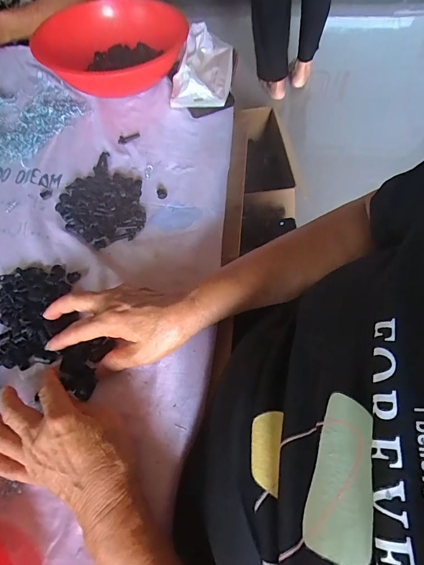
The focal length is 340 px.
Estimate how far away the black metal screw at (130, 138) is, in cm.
53.9
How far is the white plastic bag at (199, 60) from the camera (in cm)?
56.3
